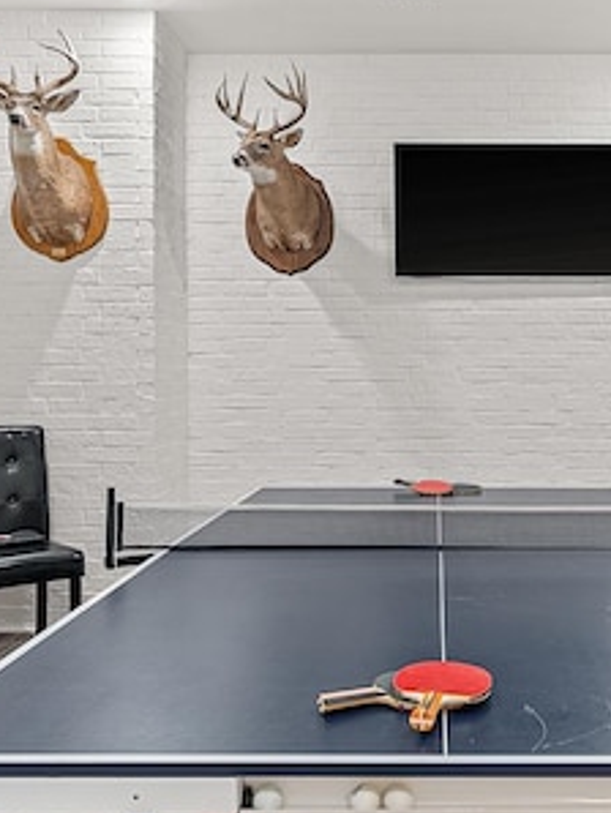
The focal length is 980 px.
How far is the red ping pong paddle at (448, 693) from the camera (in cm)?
135.3
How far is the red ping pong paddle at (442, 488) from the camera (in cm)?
380.9
